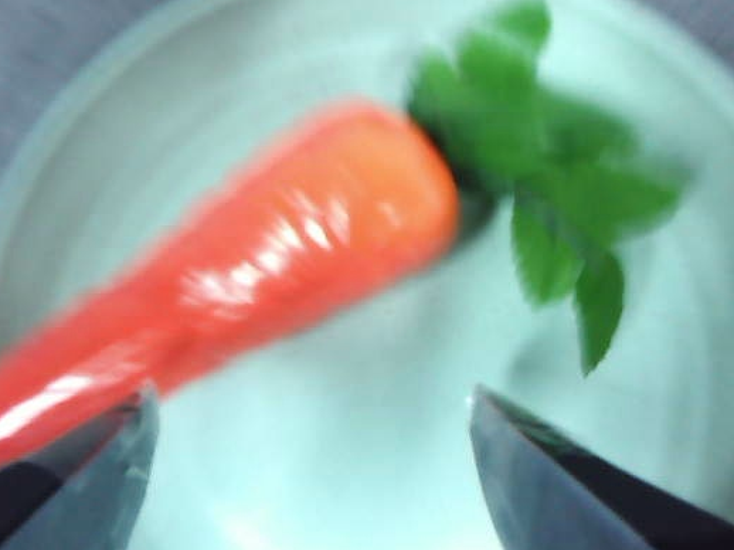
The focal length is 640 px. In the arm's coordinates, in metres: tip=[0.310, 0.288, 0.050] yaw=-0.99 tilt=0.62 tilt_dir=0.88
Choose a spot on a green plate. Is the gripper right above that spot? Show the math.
Green plate: pixel (65, 155)
Going straight down, the gripper lands at: (340, 406)
Offset right in the image ≈ -0.083 m
Offset up in the image ≈ 0.074 m
Image right, in the arm's axes = (cos(yaw), sin(yaw)) = (cos(-0.99), sin(-0.99)) = (0.549, -0.836)
Image up, in the arm's axes = (-sin(yaw), cos(yaw)) = (0.836, 0.549)
Move = offset right × image right + offset up × image up = -0.083 × (0.549, -0.836) + 0.074 × (0.836, 0.549) = (0.016, 0.110) m
Goal = tip + move = (0.310, 0.288) + (0.016, 0.110) = (0.326, 0.398) m
Distance to move = √(0.016² + 0.110²) = 0.111 m
Lined up (within 0.02 m)? 0.111 ≥ 0.02, so no
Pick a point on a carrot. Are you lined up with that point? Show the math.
Carrot: pixel (235, 278)
Going straight down, the gripper lands at: (340, 406)
Offset right in the image ≈ -0.018 m
Offset up in the image ≈ 0.027 m
Image right, in the arm's axes = (cos(yaw), sin(yaw)) = (cos(-0.99), sin(-0.99)) = (0.549, -0.836)
Image up, in the arm's axes = (-sin(yaw), cos(yaw)) = (0.836, 0.549)
Move = offset right × image right + offset up × image up = -0.018 × (0.549, -0.836) + 0.027 × (0.836, 0.549) = (0.013, 0.030) m
Goal = tip + move = (0.310, 0.288) + (0.013, 0.030) = (0.323, 0.318) m
Distance to move = √(0.013² + 0.030²) = 0.033 m
Lined up (within 0.02 m)? 0.033 ≥ 0.02, so no
